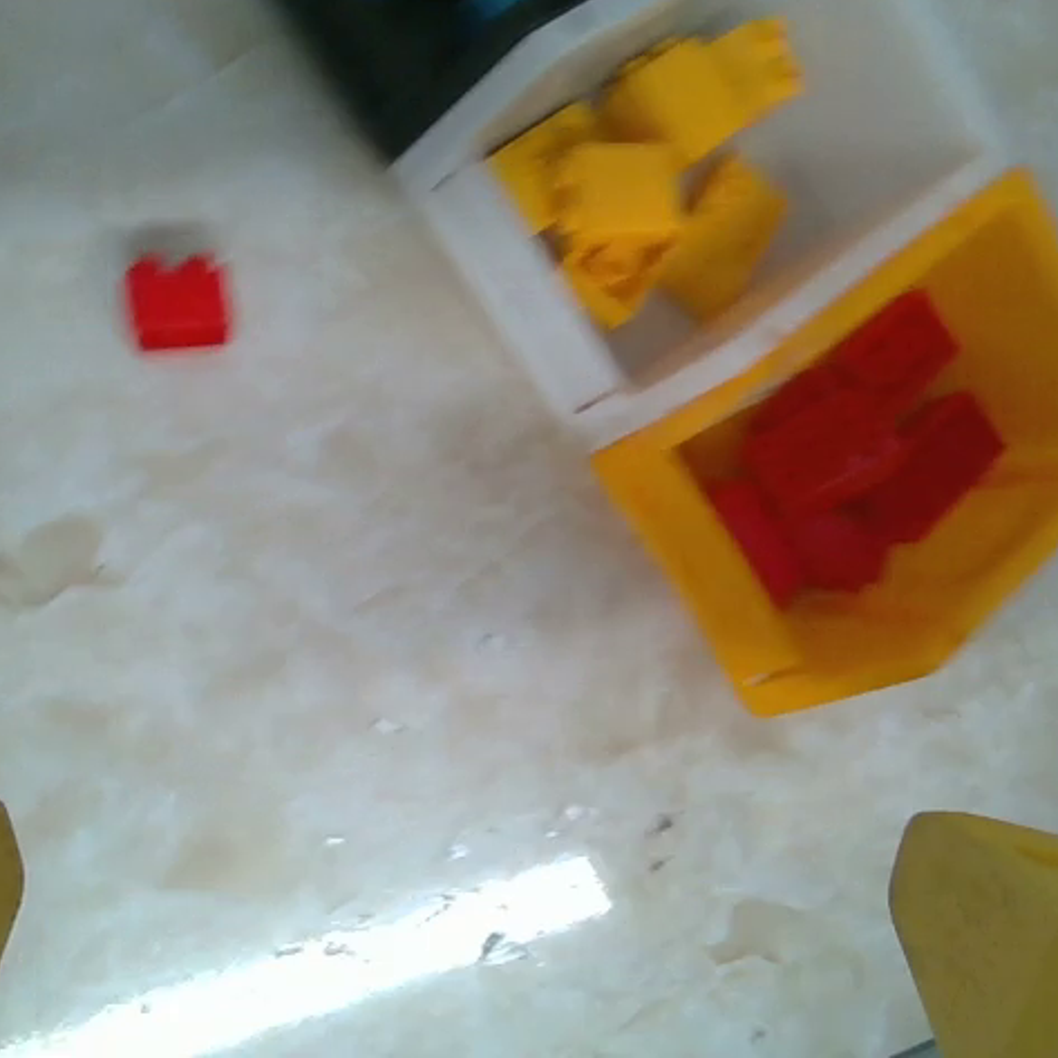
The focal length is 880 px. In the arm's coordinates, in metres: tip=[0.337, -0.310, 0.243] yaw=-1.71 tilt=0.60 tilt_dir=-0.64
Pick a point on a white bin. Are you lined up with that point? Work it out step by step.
White bin: at (884, 142)
Going straight down, the gripper lands at: (253, 663)
Gap right in the image ≈ 0.226 m
Gap up in the image ≈ 0.197 m
Image right, in the arm's axes = (cos(yaw), sin(yaw)) = (cos(-1.71), sin(-1.71)) = (-0.139, -0.990)
Image up, in the arm's axes = (-sin(yaw), cos(yaw)) = (0.990, -0.139)
Move = gap right × image right + gap up × image up = 0.226 × (-0.139, -0.990) + 0.197 × (0.990, -0.139) = (0.164, -0.251) m
New position = tip + move = (0.337, -0.310) + (0.164, -0.251) = (0.501, -0.561) m
Distance to move = √(0.164² + (-0.251)²) = 0.300 m
Lined up (within 0.02 m)? 0.300 ≥ 0.02, so no
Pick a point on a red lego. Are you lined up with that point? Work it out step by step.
Red lego: at (180, 307)
Going straight down, the gripper lands at: (253, 663)
Gap right in the image ≈ -0.028 m
Gap up in the image ≈ 0.114 m
Image right, in the arm's axes = (cos(yaw), sin(yaw)) = (cos(-1.71), sin(-1.71)) = (-0.139, -0.990)
Image up, in the arm's axes = (-sin(yaw), cos(yaw)) = (0.990, -0.139)
Move = gap right × image right + gap up × image up = -0.028 × (-0.139, -0.990) + 0.114 × (0.990, -0.139) = (0.117, 0.012) m
New position = tip + move = (0.337, -0.310) + (0.117, 0.012) = (0.454, -0.298) m
Distance to move = √(0.117² + 0.012²) = 0.118 m
Lined up (within 0.02 m)? 0.118 ≥ 0.02, so no
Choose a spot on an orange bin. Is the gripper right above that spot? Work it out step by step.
Orange bin: at (1038, 363)
Going straight down, the gripper lands at: (253, 663)
Gap right in the image ≈ 0.290 m
Gap up in the image ≈ 0.114 m
Image right, in the arm's axes = (cos(yaw), sin(yaw)) = (cos(-1.71), sin(-1.71)) = (-0.139, -0.990)
Image up, in the arm's axes = (-sin(yaw), cos(yaw)) = (0.990, -0.139)
Move = gap right × image right + gap up × image up = 0.290 × (-0.139, -0.990) + 0.114 × (0.990, -0.139) = (0.073, -0.303) m
New position = tip + move = (0.337, -0.310) + (0.073, -0.303) = (0.410, -0.613) m
Distance to move = √(0.073² + (-0.303)²) = 0.312 m
Lined up (within 0.02 m)? 0.312 ≥ 0.02, so no
